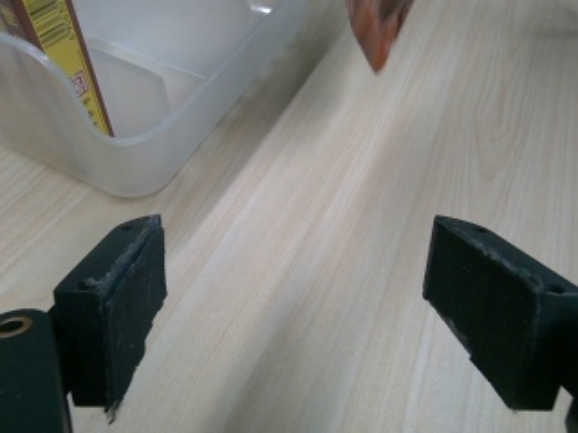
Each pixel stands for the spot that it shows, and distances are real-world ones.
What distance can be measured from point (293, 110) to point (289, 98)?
1.3cm

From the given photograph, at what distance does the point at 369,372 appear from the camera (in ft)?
0.56

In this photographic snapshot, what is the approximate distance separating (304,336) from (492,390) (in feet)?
0.27

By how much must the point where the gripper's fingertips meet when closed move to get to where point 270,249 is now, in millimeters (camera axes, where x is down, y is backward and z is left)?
(9, -83, 12)

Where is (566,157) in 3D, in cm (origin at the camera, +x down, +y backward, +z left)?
(-3.8, -26.7, -18.0)

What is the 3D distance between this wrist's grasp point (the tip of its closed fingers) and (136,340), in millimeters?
51

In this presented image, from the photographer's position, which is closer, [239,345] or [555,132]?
[239,345]

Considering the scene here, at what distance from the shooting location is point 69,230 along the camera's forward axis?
0.612ft

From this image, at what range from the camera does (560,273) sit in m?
0.21

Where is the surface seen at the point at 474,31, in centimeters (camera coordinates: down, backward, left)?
(-16.0, -34.8, -15.9)

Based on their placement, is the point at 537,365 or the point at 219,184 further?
the point at 219,184

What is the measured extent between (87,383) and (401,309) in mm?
150

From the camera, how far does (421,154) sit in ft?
0.82

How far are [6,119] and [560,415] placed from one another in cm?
27.9

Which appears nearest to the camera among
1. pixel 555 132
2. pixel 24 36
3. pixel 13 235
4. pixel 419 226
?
pixel 24 36

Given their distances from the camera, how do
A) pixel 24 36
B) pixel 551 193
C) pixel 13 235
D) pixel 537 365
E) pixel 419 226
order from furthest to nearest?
pixel 551 193 > pixel 419 226 > pixel 13 235 > pixel 24 36 > pixel 537 365

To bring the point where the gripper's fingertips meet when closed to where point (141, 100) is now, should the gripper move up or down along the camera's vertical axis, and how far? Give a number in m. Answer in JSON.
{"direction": "up", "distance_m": 0.062}

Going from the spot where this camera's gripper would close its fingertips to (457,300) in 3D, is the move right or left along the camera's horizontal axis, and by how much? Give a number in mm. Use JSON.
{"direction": "right", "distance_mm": 36}

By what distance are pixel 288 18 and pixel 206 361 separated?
9.12 inches

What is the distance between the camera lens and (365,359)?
0.17 metres

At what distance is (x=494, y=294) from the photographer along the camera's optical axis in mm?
80

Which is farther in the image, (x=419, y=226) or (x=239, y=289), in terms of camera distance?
(x=419, y=226)

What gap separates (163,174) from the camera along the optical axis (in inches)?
7.51

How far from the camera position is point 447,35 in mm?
339

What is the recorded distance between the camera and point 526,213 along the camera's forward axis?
9.21 inches

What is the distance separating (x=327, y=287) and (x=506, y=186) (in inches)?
5.34

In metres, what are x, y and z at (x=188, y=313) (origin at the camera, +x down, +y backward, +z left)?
(0.043, -0.172, 0.045)
